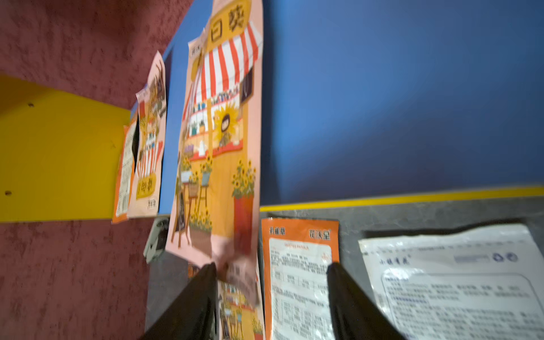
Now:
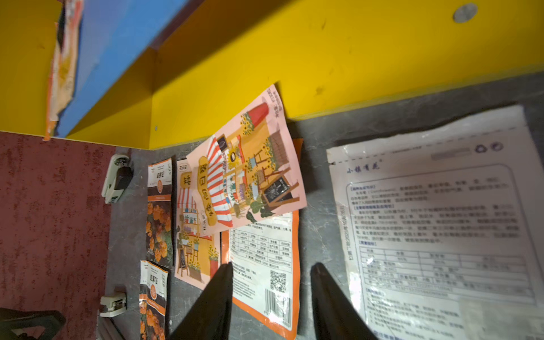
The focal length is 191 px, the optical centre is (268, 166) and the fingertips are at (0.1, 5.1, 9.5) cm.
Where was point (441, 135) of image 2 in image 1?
[461, 239]
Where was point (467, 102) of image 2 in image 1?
[477, 213]
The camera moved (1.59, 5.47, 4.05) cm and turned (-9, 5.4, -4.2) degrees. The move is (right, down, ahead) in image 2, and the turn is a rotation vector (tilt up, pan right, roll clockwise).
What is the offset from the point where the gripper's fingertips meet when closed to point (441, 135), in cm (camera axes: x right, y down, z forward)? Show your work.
Same point in image 1: (461, 239)
Lens distortion: small, but non-square pixels can throw off triangulation
Estimated depth ≈ 11.7 cm
Right of the camera = (x - centre x) × depth / focal length = (441 - 268) × 11.7 / 191 = 10.6 cm
Down from the camera = (y - centre y) × depth / focal length = (135 - 166) × 11.7 / 191 = -1.9 cm
From the fingertips = (right, down, depth) - fingertips = (10.6, -1.9, 11.7) - (0.1, 5.1, 9.5) = (10.5, -7.0, 2.2) cm
Is that point where the fingertips would close? no
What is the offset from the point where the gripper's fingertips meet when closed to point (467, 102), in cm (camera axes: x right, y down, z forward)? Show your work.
Same point in image 1: (477, 213)
Lens distortion: small
With the camera's turn undone = (477, 213) rotated by (9, -5.4, 4.2) degrees = (434, 192)
Parallax in y = 192 - 102 = 90 px
Pixels from centre = 192 - 166 = 26 px
Depth = (focal length × move down - pixels from centre × move ahead) / parallax = (191 × 5.47 - 26 × 4.05) / 90 = (1044.77 - 105.3) / 90 = 939.47 / 90 = 10.4 cm
Right of the camera ≈ 10.9 cm
Down from the camera ≈ -3.2 cm
From the fingertips = (right, down, depth) - fingertips = (10.9, -3.2, 10.4) - (0.1, 5.1, 9.5) = (10.8, -8.3, 0.9) cm
Is that point where the fingertips would close? no
